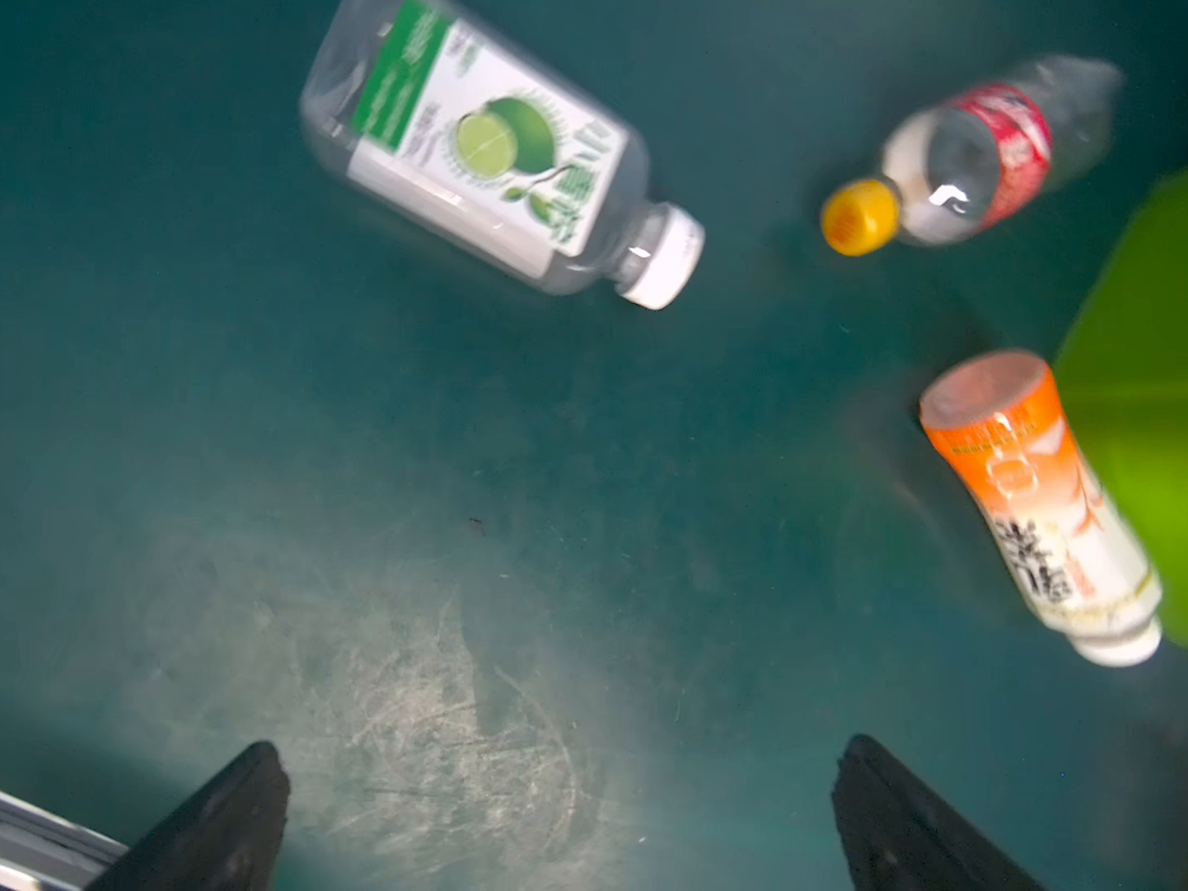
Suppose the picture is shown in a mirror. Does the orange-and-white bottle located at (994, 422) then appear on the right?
No
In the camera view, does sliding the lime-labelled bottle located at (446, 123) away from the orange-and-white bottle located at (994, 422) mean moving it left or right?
Left
